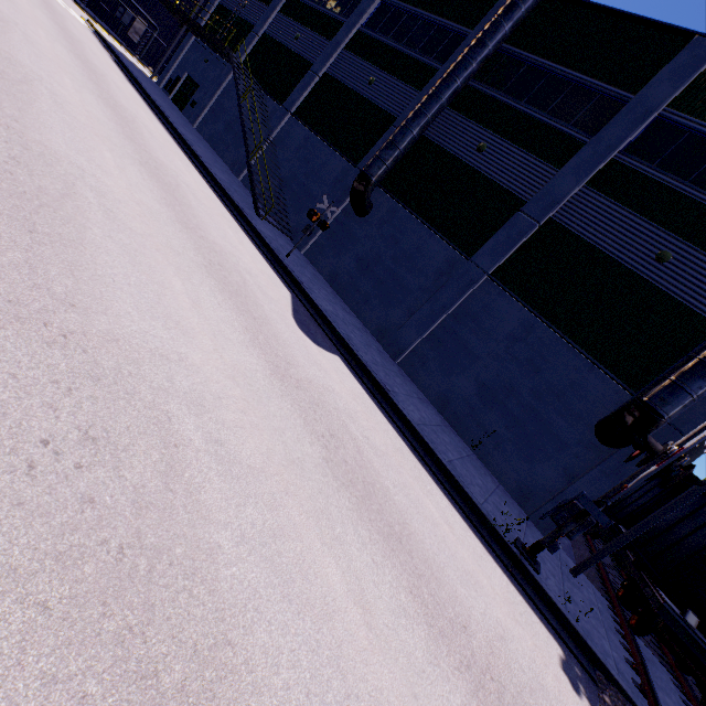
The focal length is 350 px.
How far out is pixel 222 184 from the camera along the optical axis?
1558 cm

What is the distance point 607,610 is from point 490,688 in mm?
8772

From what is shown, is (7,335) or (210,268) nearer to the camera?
(7,335)

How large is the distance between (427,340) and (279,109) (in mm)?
17369

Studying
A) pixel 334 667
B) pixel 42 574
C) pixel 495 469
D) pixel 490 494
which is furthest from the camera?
pixel 495 469

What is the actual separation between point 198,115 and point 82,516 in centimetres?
3083

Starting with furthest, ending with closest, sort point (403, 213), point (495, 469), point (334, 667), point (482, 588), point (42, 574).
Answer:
point (403, 213), point (495, 469), point (482, 588), point (334, 667), point (42, 574)

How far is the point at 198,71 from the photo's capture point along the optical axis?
88.8 ft

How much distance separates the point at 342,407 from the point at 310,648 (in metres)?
4.66

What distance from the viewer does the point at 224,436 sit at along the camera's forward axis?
4055 millimetres

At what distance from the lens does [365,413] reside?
26.9 feet

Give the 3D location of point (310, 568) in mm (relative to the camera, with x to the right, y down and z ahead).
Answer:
(-426, 2166, 3545)

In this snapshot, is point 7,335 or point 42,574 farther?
point 7,335

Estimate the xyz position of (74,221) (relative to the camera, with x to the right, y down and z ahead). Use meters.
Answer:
(-4.01, -1.90, 5.08)

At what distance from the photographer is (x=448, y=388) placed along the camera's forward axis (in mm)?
13562

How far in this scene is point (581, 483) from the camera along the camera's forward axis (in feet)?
35.7

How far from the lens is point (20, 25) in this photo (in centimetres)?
1122

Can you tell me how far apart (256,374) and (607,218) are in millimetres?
13113

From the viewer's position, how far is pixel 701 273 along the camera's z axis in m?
10.7

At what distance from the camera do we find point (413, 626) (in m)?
4.03

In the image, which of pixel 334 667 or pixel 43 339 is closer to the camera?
pixel 334 667

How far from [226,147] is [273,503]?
25.9m

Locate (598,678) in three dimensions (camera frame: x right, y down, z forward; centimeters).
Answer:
(456, 605, 655)
